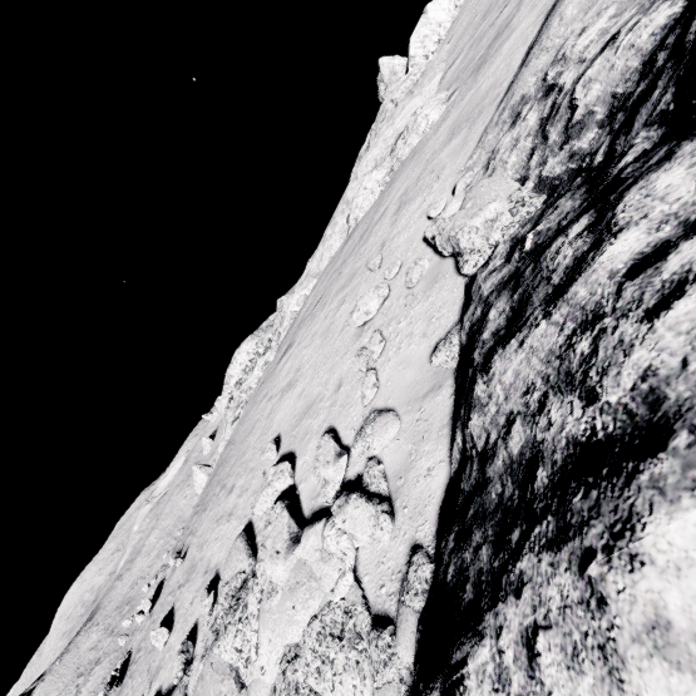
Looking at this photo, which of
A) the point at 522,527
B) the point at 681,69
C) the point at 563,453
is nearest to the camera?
the point at 563,453

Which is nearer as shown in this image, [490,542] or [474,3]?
[490,542]

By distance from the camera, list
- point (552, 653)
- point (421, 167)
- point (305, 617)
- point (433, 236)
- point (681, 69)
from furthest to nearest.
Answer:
point (421, 167), point (433, 236), point (305, 617), point (681, 69), point (552, 653)

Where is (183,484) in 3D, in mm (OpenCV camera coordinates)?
(-31165, 25849, 76453)

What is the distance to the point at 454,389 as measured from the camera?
5.85m

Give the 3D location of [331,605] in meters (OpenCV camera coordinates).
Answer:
(-0.21, 3.34, 5.30)

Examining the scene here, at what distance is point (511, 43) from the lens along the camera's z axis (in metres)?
10.6

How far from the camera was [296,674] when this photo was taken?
17.0 ft

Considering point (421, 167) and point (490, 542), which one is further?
point (421, 167)

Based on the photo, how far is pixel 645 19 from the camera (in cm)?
471

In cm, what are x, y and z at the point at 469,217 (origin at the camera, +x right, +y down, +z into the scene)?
(207, -222, 679)

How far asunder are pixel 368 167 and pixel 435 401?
1318 centimetres

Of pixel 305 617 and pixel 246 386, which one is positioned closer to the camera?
pixel 305 617

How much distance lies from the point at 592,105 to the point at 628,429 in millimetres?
4832

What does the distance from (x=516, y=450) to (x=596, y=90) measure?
4.87 meters

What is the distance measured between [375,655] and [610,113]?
270 inches

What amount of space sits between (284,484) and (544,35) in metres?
10.2

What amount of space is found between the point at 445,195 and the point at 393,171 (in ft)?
19.2

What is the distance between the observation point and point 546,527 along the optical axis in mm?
2686

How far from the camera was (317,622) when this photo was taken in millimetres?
5273

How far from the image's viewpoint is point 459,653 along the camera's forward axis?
3.15 metres

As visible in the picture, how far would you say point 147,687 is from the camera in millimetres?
9439

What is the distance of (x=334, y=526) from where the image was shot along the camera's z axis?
231 inches
